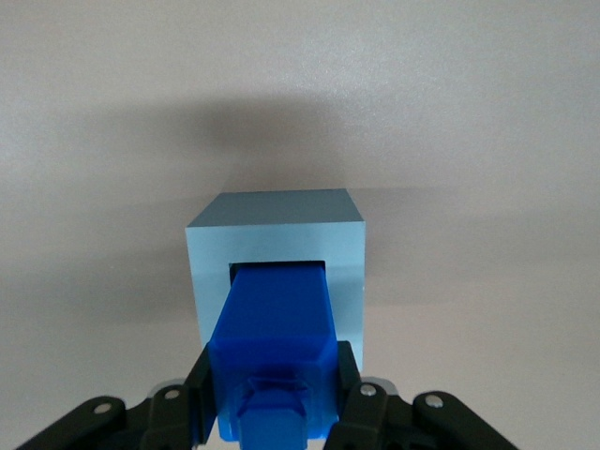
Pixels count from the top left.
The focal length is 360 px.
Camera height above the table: 10 inches
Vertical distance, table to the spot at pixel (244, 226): 3 inches
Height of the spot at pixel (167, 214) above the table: 0 inches
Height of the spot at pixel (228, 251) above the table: 3 inches
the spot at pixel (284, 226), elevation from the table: 3 inches
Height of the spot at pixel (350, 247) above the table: 3 inches
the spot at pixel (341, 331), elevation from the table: 3 inches
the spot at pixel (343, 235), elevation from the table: 3 inches
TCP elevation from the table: 5 inches
